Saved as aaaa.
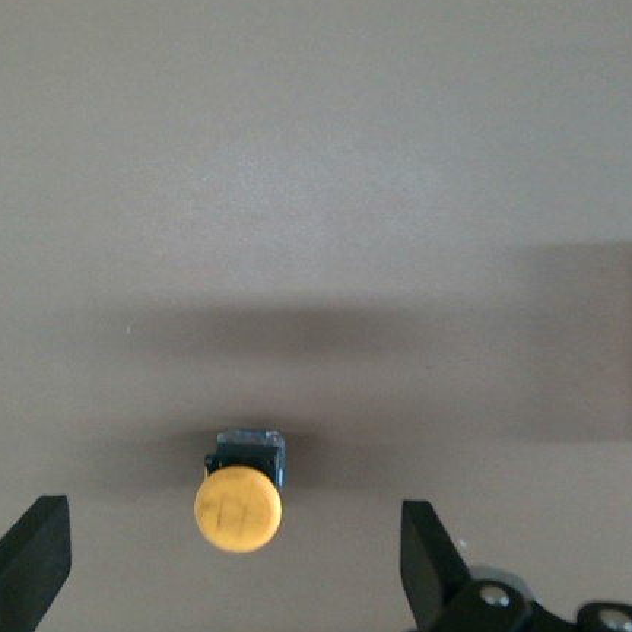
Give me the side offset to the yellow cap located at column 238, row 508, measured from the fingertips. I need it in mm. 6 mm left
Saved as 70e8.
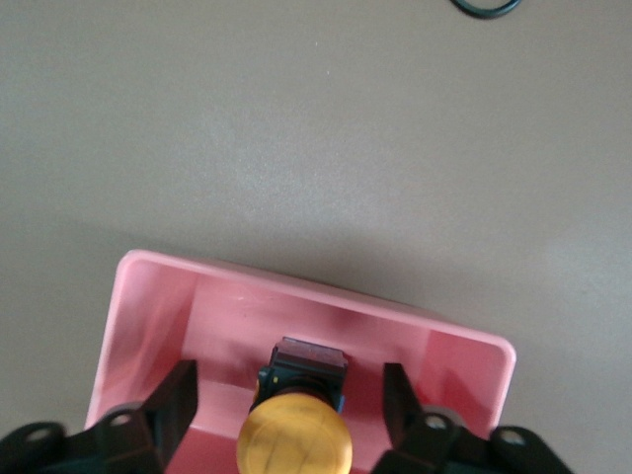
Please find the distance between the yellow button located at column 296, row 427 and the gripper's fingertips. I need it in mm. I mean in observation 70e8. 41 mm
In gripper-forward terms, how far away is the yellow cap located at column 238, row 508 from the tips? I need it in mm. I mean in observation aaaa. 83 mm
